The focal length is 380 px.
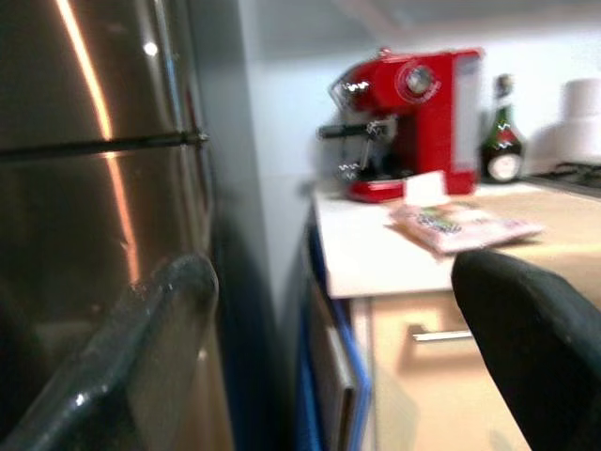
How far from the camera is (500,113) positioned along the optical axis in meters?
0.854

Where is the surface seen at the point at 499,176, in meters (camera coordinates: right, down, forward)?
(0.438, -0.107, 0.855)

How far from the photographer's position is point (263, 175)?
96.8 centimetres

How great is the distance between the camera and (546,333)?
2.60 inches

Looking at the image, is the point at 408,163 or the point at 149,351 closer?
the point at 149,351

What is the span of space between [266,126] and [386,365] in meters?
0.653

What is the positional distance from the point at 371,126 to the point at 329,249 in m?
0.415

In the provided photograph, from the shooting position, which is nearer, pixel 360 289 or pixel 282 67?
pixel 360 289

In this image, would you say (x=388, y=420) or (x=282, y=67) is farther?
(x=282, y=67)

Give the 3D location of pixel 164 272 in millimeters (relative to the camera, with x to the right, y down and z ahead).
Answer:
(-30, 10, 82)

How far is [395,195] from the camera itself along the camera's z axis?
0.754 m

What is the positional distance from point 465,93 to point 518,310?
0.736 meters

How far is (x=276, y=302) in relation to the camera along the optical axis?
1.066m

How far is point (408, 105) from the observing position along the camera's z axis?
0.716 m

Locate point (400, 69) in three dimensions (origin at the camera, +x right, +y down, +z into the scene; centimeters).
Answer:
(17.4, -28.0, 69.0)

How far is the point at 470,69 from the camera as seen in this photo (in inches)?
27.73

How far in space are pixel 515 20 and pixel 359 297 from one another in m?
0.818

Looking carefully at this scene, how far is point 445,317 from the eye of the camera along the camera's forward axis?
0.449 meters

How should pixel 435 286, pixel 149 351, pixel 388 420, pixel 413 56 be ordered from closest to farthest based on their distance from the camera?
pixel 149 351 < pixel 435 286 < pixel 388 420 < pixel 413 56

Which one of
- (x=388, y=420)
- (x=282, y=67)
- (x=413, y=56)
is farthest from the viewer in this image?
(x=282, y=67)

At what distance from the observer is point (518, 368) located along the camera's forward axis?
2.98 inches

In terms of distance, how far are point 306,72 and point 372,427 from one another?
75.1 centimetres

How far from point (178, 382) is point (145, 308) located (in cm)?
2.0
